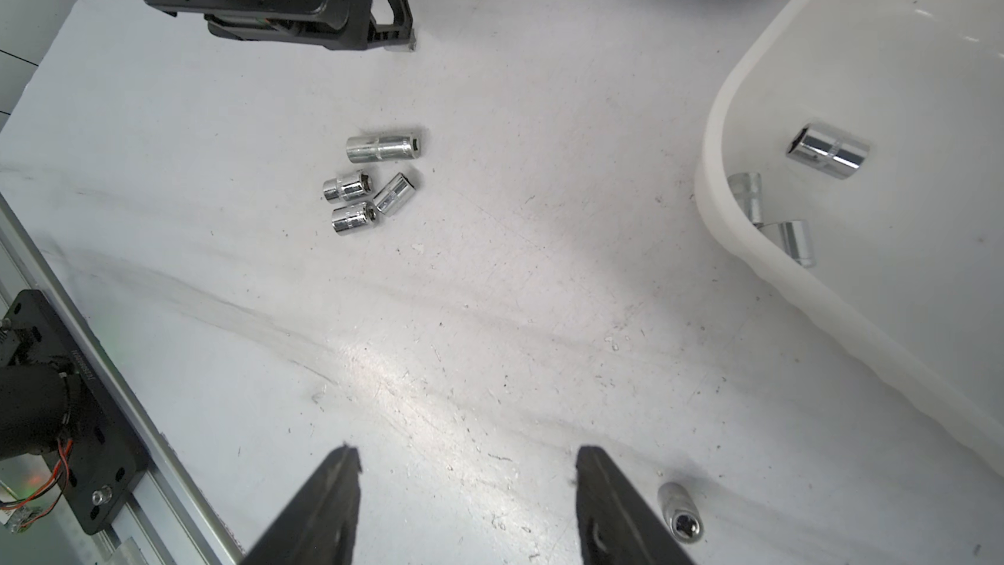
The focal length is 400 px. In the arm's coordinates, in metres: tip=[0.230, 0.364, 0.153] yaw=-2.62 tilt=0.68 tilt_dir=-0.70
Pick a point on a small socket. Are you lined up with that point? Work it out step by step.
Small socket: at (347, 188)
Where the gripper would land if it went straight down: (534, 382)
Error right in the picture ~ -0.120 m
Error up in the picture ~ 0.110 m
Picture right, in the arm's axes = (cos(yaw), sin(yaw)) = (cos(-2.62), sin(-2.62)) = (-0.867, -0.498)
Picture up, in the arm's axes = (-sin(yaw), cos(yaw)) = (0.498, -0.867)
Move = error right * picture right + error up * picture up = -0.120 * (-0.867, -0.498) + 0.110 * (0.498, -0.867) = (0.159, -0.036) m
New position = tip + move = (0.230, 0.364) + (0.159, -0.036) = (0.389, 0.328) m
Length of the move = sqrt(0.159**2 + (-0.036)**2) = 0.163 m
Lined up (within 0.02 m)? 0.163 >= 0.02, so no
